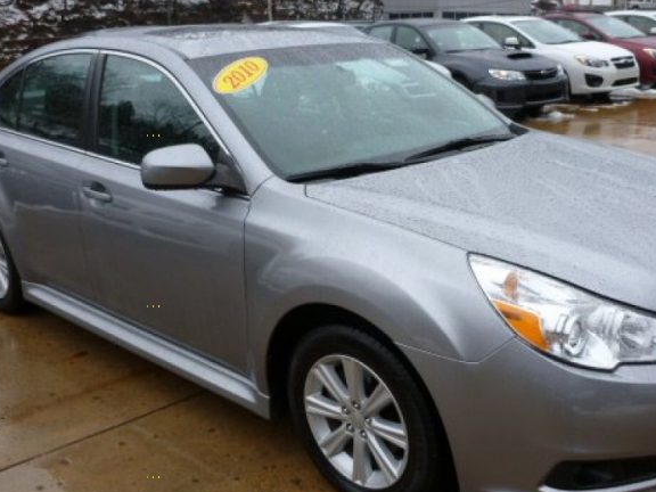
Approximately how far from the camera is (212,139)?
10.2ft

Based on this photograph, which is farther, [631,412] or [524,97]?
[524,97]

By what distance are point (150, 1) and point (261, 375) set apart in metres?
42.4

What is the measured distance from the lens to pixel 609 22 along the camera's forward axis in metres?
16.0

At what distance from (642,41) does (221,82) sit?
13.7 meters

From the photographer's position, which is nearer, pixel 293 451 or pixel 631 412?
pixel 631 412

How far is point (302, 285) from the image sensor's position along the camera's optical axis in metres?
2.68

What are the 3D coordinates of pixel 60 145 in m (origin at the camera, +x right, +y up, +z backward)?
(-1.24, 0.47, -3.92)

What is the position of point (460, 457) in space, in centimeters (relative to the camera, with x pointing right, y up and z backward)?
(39, -61, -238)

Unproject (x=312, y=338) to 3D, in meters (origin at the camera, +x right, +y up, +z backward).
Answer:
(-0.05, -0.31, -2.73)

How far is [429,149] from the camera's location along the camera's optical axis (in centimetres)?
329

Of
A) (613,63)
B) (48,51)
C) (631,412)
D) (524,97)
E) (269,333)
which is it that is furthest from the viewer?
(613,63)

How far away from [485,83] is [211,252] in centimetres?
888

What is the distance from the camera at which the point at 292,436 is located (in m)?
3.30

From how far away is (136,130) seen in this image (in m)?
3.52

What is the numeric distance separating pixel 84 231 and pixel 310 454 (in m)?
1.49

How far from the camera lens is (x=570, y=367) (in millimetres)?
2181

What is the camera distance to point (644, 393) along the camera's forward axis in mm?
2162

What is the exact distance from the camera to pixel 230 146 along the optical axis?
3036 mm

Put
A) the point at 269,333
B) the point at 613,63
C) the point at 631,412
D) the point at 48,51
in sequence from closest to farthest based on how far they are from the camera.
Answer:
the point at 631,412, the point at 269,333, the point at 48,51, the point at 613,63

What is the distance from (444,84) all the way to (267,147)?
1238 millimetres

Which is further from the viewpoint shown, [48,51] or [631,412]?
[48,51]

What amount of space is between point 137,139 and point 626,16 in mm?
16262
